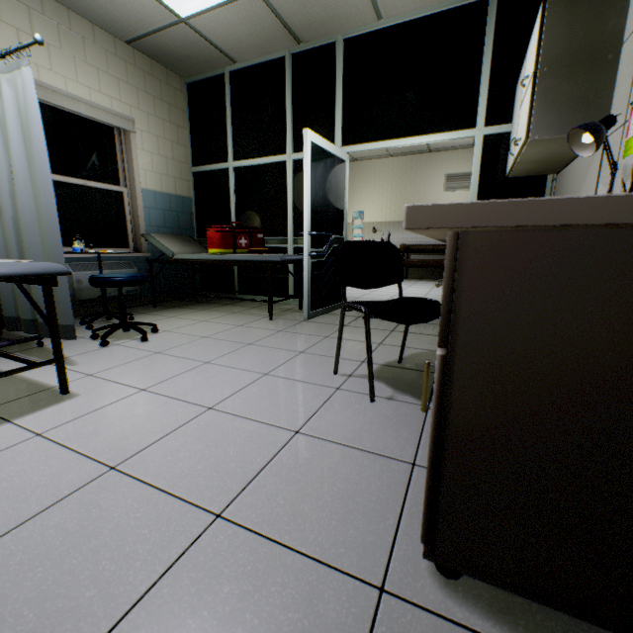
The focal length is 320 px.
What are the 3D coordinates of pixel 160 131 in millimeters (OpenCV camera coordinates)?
(-2217, -2639, 4504)

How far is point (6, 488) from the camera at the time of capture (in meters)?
1.07

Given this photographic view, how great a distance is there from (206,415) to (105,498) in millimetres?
545

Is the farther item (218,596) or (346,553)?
(346,553)

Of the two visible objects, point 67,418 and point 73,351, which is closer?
point 67,418

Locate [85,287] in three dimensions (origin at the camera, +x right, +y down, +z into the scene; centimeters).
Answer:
(-269, -34, 368)

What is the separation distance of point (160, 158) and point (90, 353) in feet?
11.0

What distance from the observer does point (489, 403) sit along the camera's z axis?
650mm

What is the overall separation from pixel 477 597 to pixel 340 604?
32 cm

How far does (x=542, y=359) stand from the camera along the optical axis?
0.60m

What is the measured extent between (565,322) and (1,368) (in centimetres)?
302

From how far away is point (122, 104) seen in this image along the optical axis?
157 inches

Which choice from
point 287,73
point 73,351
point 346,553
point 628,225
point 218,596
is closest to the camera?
point 628,225

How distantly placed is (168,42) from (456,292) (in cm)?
513

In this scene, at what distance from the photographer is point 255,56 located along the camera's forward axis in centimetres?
420

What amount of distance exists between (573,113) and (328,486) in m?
2.56

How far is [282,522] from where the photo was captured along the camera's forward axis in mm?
939

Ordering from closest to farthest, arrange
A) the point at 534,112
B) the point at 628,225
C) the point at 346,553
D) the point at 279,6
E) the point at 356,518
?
1. the point at 628,225
2. the point at 346,553
3. the point at 356,518
4. the point at 534,112
5. the point at 279,6

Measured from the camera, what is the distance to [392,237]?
9.11 m

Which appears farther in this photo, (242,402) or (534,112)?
(534,112)

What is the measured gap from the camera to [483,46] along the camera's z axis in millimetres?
3217

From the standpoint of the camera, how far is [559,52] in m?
1.94

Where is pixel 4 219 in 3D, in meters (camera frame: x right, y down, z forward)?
(-2.10, -0.66, 2.13)
